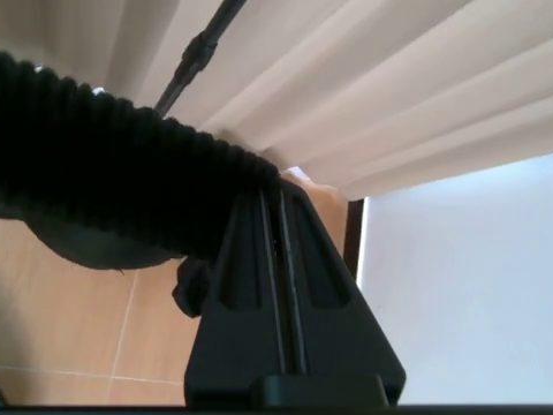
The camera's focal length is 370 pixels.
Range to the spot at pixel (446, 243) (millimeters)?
1219 millimeters
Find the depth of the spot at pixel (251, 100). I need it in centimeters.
104.4 centimeters
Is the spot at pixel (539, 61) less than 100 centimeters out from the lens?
yes
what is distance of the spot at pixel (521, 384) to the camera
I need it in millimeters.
962 millimeters
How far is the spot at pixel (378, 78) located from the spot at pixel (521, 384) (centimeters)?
81.8 centimeters
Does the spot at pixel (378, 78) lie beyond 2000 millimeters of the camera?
no
